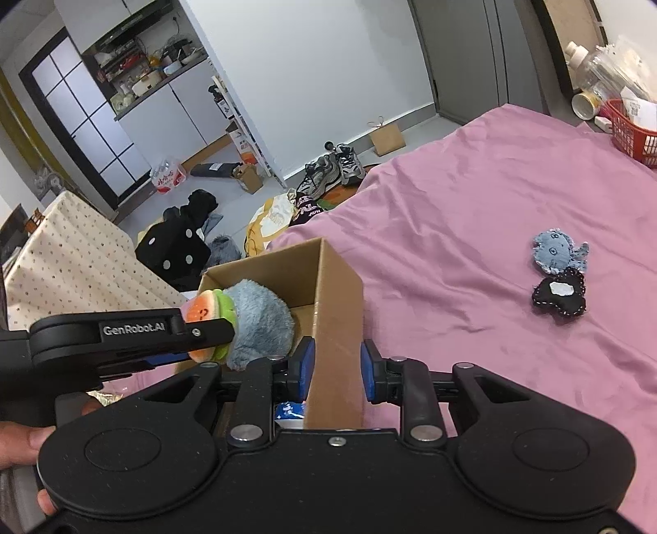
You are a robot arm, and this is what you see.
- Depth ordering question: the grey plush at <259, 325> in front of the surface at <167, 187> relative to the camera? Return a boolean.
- True
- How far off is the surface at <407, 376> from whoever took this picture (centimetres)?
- Its depth is about 8.4 centimetres.
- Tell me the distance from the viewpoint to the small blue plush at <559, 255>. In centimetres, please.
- Looks like 26.1 centimetres.
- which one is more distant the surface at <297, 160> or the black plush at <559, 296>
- Looks like the surface at <297, 160>.
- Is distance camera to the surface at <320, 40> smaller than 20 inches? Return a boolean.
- False
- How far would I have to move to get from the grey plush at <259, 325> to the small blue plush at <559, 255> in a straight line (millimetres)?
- roughly 314 millimetres
